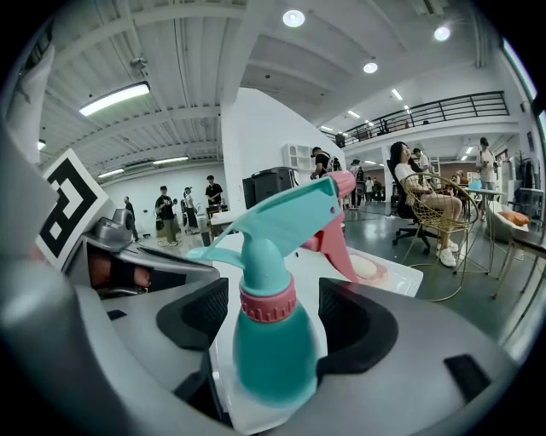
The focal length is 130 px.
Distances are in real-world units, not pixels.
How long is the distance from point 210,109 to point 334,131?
20.750 ft

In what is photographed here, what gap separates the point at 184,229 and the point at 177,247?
1437 mm

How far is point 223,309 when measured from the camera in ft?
0.252

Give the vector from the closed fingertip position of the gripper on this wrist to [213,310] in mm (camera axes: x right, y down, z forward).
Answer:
(-30, 7, -39)

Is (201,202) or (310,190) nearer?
(310,190)

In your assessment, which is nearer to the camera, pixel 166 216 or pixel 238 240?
pixel 238 240

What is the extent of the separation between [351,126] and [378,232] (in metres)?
5.983

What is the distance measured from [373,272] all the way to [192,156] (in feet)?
17.425

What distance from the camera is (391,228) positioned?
5.335 ft

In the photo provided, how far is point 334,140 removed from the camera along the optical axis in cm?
579.2

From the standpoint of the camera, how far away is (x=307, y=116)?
538.1cm

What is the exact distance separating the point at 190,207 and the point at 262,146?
116.40 inches

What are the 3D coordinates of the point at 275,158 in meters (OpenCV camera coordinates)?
(0.098, -1.346, 2.891)

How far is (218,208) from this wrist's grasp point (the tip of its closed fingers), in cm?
251.4

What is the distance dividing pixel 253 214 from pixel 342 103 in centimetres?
728.4

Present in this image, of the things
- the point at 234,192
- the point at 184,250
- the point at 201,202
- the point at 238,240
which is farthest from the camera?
the point at 201,202

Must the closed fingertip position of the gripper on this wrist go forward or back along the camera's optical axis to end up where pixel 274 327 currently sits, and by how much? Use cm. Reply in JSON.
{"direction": "back", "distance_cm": 5.2}

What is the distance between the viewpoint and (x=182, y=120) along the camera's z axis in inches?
81.53

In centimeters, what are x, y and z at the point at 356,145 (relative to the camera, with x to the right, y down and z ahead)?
(366.1, -307.2, 460.3)

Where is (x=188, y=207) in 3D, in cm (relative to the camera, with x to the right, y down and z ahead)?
(-269.2, -27.2, 377.0)

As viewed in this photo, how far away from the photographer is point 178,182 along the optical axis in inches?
159.92

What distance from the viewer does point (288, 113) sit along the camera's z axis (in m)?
2.922

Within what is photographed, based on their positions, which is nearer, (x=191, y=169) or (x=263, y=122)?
(x=263, y=122)

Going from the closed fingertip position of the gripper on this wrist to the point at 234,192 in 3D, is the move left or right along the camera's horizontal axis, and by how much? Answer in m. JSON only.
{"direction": "left", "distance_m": 0.586}

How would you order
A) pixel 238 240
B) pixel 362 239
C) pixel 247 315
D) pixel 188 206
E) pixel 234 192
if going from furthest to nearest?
pixel 188 206
pixel 234 192
pixel 362 239
pixel 238 240
pixel 247 315

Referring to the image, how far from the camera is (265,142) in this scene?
8.985 ft

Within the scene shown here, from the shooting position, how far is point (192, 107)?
178.6 cm
